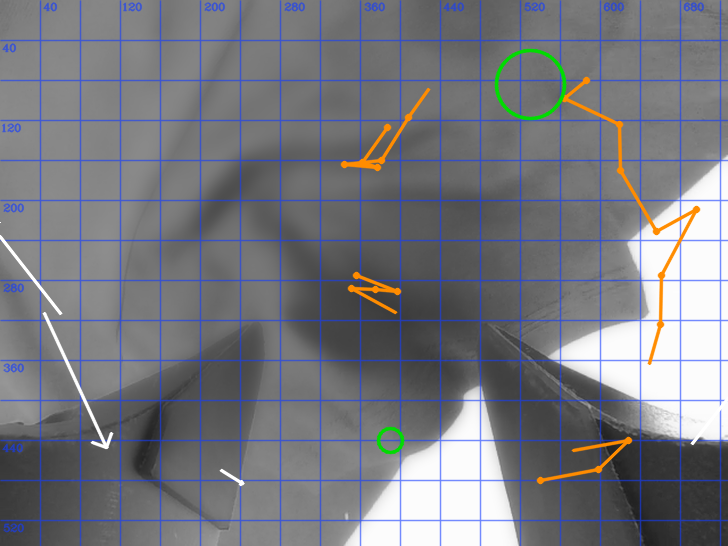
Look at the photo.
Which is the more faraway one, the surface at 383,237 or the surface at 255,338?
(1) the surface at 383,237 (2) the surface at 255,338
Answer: 1
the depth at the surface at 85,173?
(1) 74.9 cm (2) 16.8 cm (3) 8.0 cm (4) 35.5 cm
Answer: 2
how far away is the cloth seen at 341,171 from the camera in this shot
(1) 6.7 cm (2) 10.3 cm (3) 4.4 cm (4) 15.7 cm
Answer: 4
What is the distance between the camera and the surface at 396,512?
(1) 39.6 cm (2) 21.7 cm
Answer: 2
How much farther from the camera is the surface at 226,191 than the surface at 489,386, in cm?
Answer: 3.1 cm
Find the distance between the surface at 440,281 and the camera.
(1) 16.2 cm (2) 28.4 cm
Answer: 1
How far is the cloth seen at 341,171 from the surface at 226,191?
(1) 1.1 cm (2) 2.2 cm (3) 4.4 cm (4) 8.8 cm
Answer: 3
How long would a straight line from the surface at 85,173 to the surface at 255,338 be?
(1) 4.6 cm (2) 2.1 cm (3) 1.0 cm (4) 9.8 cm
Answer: 4
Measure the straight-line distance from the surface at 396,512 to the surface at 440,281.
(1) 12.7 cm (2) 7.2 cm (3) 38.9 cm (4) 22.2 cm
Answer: 1
